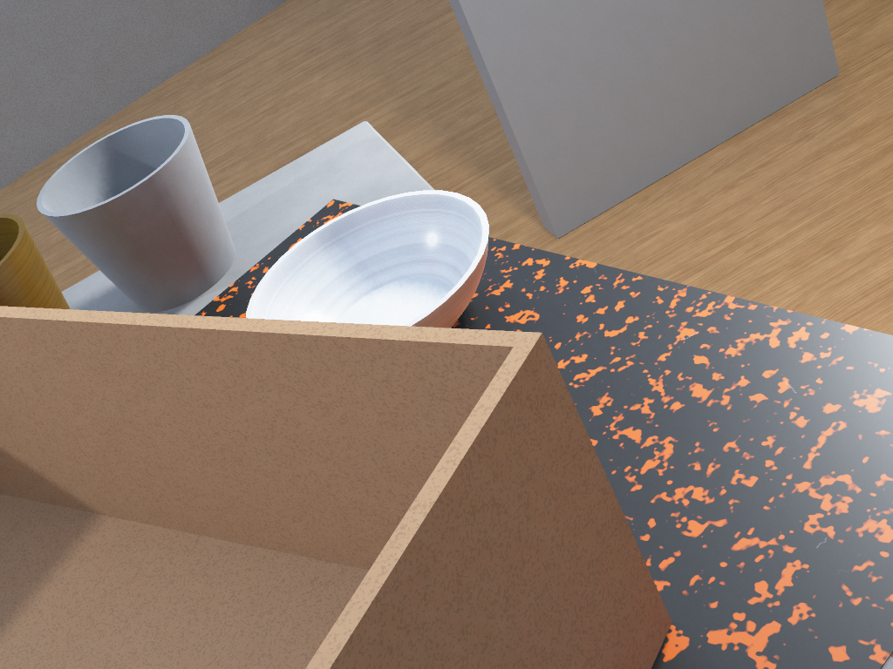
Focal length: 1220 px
Query: Calculate the distance from the bowl at (382,265) to the cup at (150,220). Answer in millimeters. Reply in plain English.
Result: I get 126mm.
Query: Is the spot at pixel (681,124) less than 900mm away from where the picture was taken? (yes/no)
Result: no
Query: In this photo, does the cup at (150,220) lie less than 900mm from the point the shot was taken from? (yes/no)
Result: yes
Query: Along the viewing direction, how far away is the bowl at (382,265)? Answer in millimeters. Reply in plain English.
Result: The camera is 588mm from the bowl at (382,265).
Query: Identify the one closer to the camera: the spot at pixel (603,158) or the spot at pixel (480,324). Reply in plain English.
Result: The spot at pixel (480,324) is closer to the camera.
Query: Quick check: how far is the spot at pixel (480,324) from the spot at pixel (681,124)? Answer in millimeters. Reply in plain English.
Result: My estimate is 1785mm.
Query: Say the depth of the spot at pixel (630,536). Answer in millimeters. Reply in plain English.
Result: 351mm or so.
